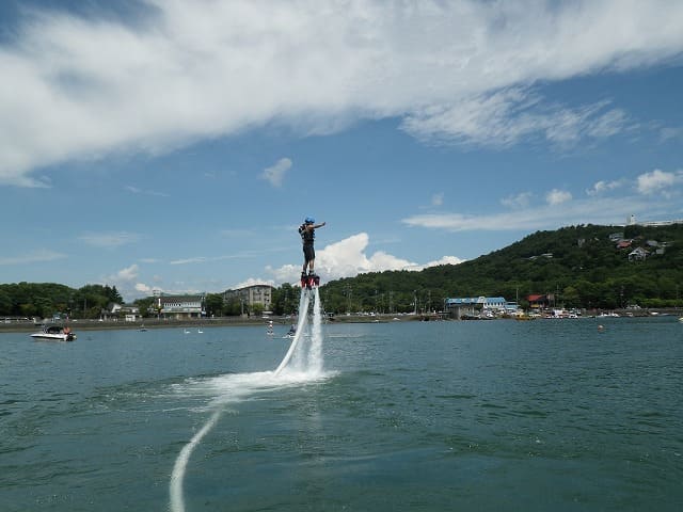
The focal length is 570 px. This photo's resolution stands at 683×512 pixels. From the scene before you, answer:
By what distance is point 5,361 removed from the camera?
54562 millimetres

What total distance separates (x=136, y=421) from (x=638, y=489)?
16019mm

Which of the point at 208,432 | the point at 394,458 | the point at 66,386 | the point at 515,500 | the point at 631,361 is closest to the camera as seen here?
the point at 515,500

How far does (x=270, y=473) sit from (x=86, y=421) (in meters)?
10.4

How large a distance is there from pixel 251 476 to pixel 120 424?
8.68 metres

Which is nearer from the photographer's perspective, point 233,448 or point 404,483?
point 404,483

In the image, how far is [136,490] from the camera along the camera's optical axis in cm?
1274

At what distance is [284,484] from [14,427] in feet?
42.7

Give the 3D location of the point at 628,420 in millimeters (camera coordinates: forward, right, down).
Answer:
(20344, 10248, 5897)

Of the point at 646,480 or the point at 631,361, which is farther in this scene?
the point at 631,361

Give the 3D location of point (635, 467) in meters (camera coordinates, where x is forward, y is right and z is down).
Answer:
(14.59, 7.54, 5.43)

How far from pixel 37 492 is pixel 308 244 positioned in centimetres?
1408

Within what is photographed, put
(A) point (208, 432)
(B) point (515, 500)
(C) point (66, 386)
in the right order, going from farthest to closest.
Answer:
(C) point (66, 386)
(A) point (208, 432)
(B) point (515, 500)

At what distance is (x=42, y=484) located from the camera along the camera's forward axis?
1345cm

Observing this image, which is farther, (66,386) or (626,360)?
(626,360)

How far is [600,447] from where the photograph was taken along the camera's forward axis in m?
16.6

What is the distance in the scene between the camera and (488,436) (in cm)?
1794

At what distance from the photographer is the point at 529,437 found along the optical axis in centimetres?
1777

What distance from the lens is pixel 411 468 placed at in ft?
47.3

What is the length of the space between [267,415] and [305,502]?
30.9 ft

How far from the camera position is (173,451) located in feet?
52.5

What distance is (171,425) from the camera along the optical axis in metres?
19.7

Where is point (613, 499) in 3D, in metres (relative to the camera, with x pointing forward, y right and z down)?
(12.29, 5.87, 5.27)
